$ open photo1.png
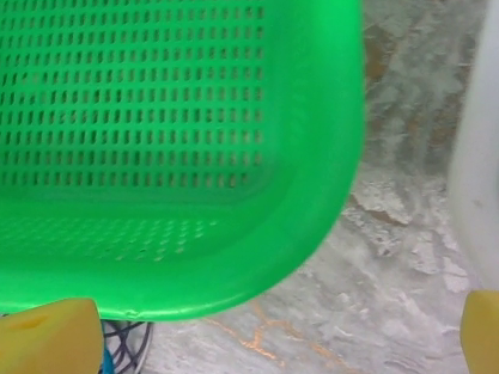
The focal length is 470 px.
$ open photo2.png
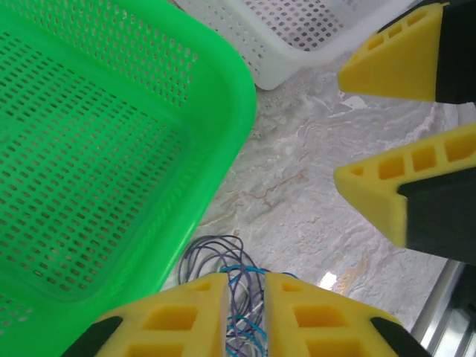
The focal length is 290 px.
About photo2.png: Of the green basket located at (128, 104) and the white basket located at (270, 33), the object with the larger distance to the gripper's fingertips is the green basket.
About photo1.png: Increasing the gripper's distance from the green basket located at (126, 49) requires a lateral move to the right.
